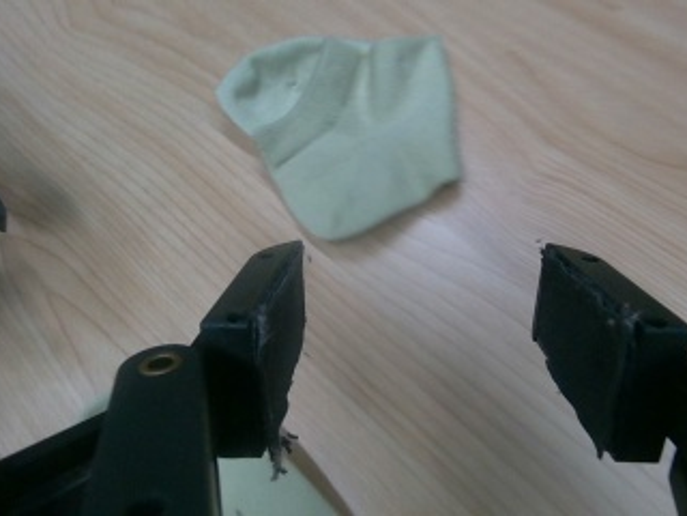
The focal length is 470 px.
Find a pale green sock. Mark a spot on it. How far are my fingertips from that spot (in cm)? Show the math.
Where the fingertips would meet: pixel (411, 284), depth ≈ 11.2 cm
Pale green sock: pixel (340, 102), depth ≈ 21.1 cm
Forward = object depth - fingertip depth = 21.1 - 11.2 = 9.9 cm
Right of the fingertips ≈ -2.4 cm
Down from the fingertips ≈ -7.7 cm
Straight-line distance = √(forward² + right² + down²) = √(9.9² + (-2.4)² + (-7.7)²) = 12.8 cm
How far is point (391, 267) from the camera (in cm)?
18.9
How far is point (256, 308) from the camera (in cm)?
7.3
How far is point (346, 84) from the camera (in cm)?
21.6
